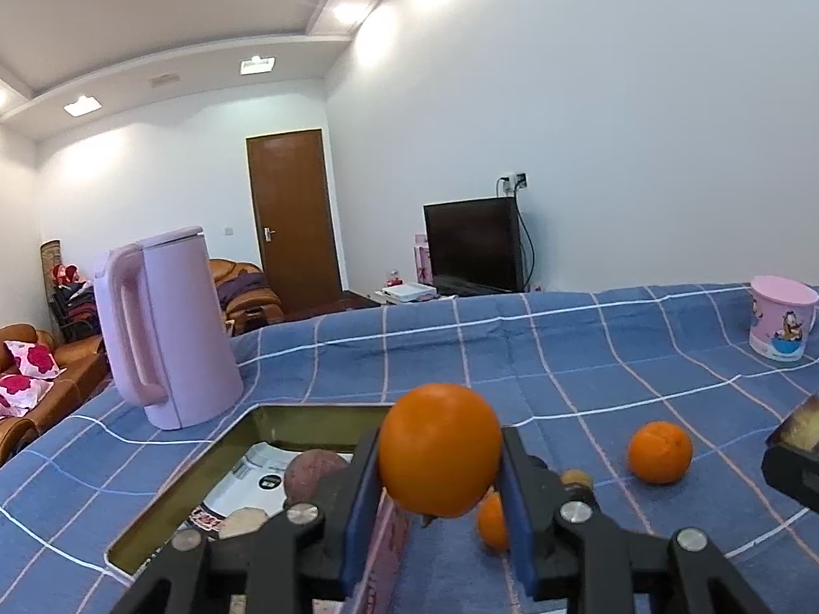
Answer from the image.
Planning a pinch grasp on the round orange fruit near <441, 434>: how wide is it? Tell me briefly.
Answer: roughly 1.3 in
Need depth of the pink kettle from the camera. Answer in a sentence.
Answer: It's about 14.0 in away.
